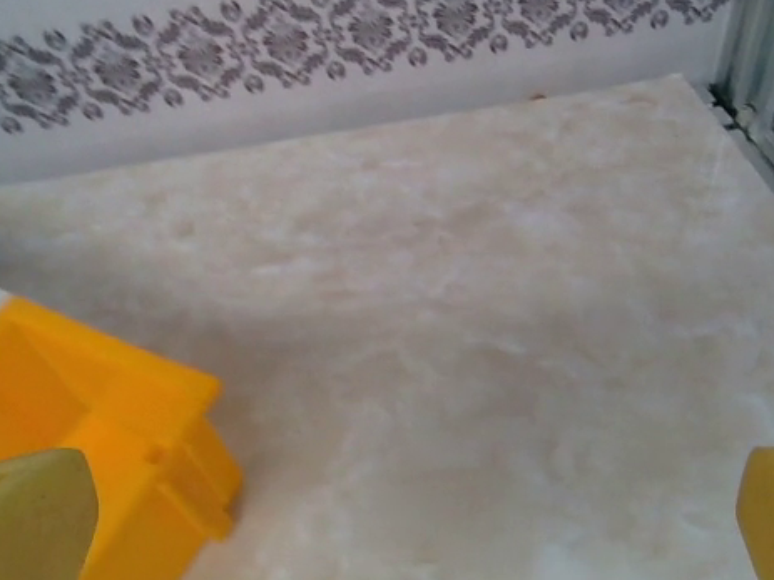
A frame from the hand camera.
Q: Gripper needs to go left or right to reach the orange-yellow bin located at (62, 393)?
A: left
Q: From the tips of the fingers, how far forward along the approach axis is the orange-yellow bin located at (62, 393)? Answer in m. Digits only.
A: 0.182
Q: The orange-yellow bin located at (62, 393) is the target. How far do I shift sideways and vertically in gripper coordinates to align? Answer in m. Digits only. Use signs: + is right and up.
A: [-0.169, -0.135]
